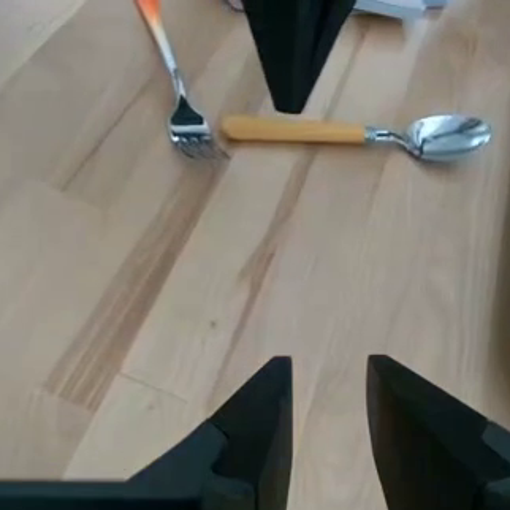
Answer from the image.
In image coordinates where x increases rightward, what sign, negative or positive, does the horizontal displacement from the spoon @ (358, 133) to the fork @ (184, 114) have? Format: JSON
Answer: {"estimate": "negative"}
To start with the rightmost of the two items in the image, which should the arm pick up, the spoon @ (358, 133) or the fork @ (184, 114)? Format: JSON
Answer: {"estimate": "the spoon"}
